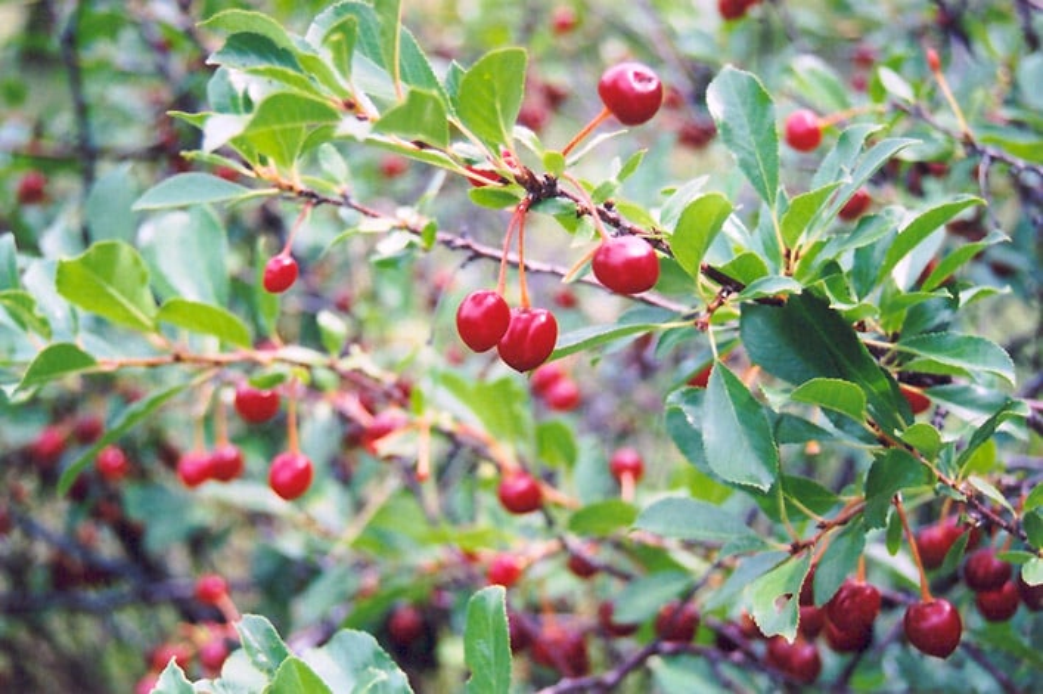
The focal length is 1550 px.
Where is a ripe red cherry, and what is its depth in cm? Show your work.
Location: (630, 92)
Edges: (605, 71), (655, 112)
Apparent span = √((655 − 605)² + (112 − 71)²) = 65 px
True span ≈ 1.5 cm
Distance = focal length × true span / apparent span = 1550 × 1.5 / 65 = 35.8 cm
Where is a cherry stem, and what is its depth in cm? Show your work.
Location: (913, 550)
Edges: (896, 495), (930, 601)
Apparent span = √((930 − 896)² + (601 − 495)²) = 111 px
True span ≈ 2.9 cm
Distance = focal length × true span / apparent span = 1550 × 2.9 / 111 = 40.5 cm
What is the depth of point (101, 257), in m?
0.413
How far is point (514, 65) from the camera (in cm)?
33.0
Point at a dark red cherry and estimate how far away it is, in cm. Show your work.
Location: (528, 338)
Edges: (511, 366), (548, 310)
Apparent span = √((548 − 511)² + (366 − 310)²) = 67 px
True span ≈ 1.6 cm
Distance = focal length × true span / apparent span = 1550 × 1.6 / 67 = 37.0 cm
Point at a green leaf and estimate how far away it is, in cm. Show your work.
Location: (819, 352)
Edges: (744, 306), (910, 415)
Apparent span = √((910 − 744)² + (415 − 306)²) = 199 px
True span ≈ 4.7 cm
Distance = focal length × true span / apparent span = 1550 × 4.7 / 199 = 36.6 cm
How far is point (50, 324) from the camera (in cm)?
45.2
